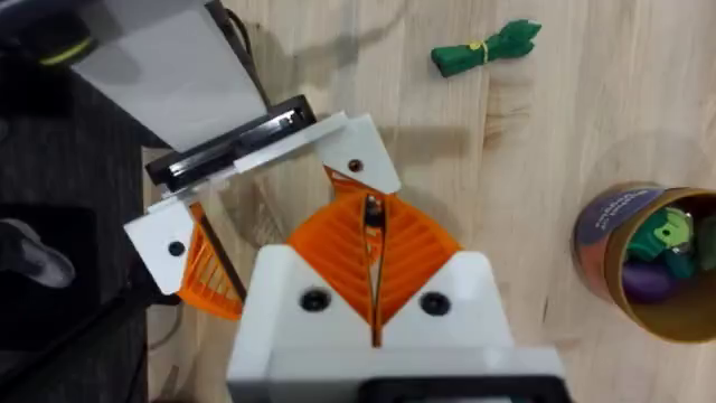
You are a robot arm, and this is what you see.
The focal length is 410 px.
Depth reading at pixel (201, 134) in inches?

8.9

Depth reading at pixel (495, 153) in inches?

17.2

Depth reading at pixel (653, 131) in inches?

17.1

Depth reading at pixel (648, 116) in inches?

17.0

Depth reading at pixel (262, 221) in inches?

17.5

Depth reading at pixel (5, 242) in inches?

46.0

